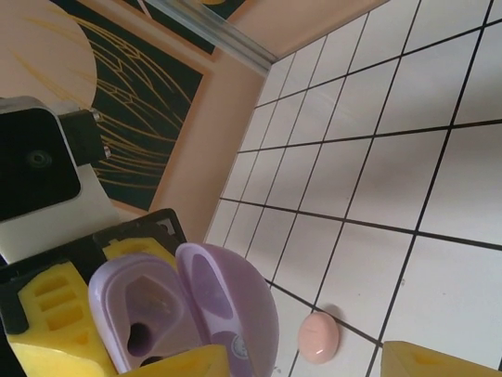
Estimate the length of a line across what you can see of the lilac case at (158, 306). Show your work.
Real span ≈ 5.2 cm
Edge pixels: (89, 291), (278, 333)
Span in pixels = √((278 − 89)² + (333 − 291)²) = 194 px
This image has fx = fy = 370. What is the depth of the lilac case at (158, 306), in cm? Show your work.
Distance = focal length × real span / span in pixels = 370 × 5.2 / 194 = 9.9 cm
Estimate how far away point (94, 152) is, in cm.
16.7
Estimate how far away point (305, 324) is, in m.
0.367
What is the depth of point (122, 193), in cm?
72.0
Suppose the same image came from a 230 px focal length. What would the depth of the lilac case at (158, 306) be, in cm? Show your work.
Distance = focal length × real span / span in pixels = 230 × 5.2 / 194 = 6.2 cm
